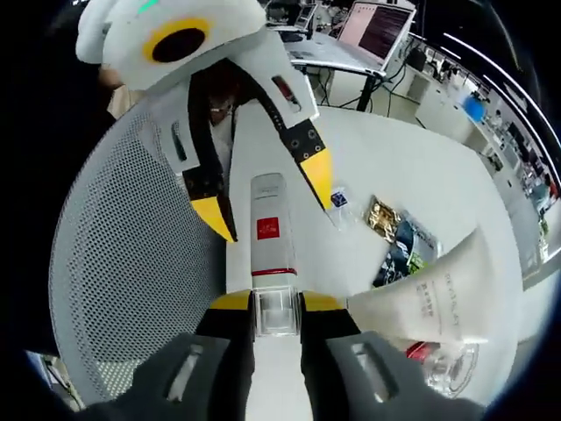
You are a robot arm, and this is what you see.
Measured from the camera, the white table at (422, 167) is 34.1 cm away.
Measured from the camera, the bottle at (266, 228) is 12.5 cm away.
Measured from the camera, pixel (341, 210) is 26.1 cm away.
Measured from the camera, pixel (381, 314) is 10.7 cm away.
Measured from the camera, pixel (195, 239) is 23.4 cm away.
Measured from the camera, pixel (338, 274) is 21.5 cm away.
